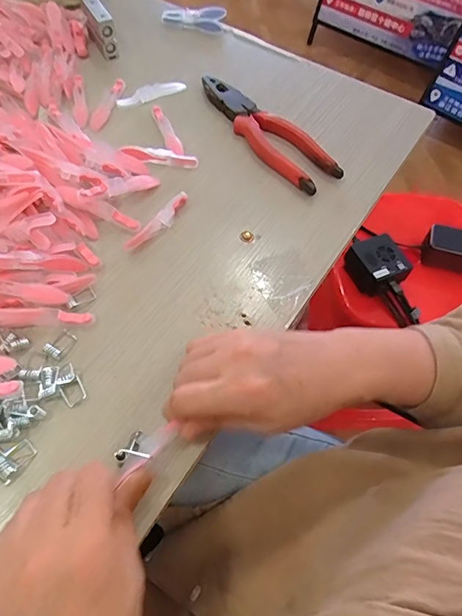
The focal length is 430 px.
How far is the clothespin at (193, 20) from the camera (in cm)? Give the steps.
Edges: (161, 18), (225, 18)
Actual size across the view ≈ 7.9 cm
Apparent size = 225 - 161 = 64 px
Distance = focal length × actual size / apparent size = 430 × 7.9 / 64 = 53.1 cm
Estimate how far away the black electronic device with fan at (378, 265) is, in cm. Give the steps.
Edges: (358, 239), (388, 284)
Actual size across the view ≈ 8.4 cm
Apparent size = √((388 - 358)² + (284 - 239)²) = 54 px
Distance = focal length × actual size / apparent size = 430 × 8.4 / 54 = 66.9 cm
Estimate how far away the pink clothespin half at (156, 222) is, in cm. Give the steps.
Edges: (128, 251), (187, 195)
Actual size across the view ≈ 7.0 cm
Apparent size = √((187 - 128)² + (251 - 195)²) = 81 px
Distance = focal length × actual size / apparent size = 430 × 7.0 / 81 = 37.2 cm
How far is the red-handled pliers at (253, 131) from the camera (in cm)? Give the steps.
Edges: (202, 76), (338, 179)
Actual size across the view ≈ 17.2 cm
Apparent size = √((338 - 202)² + (179 - 76)²) = 171 px
Distance = focal length × actual size / apparent size = 430 × 17.2 / 171 = 43.3 cm
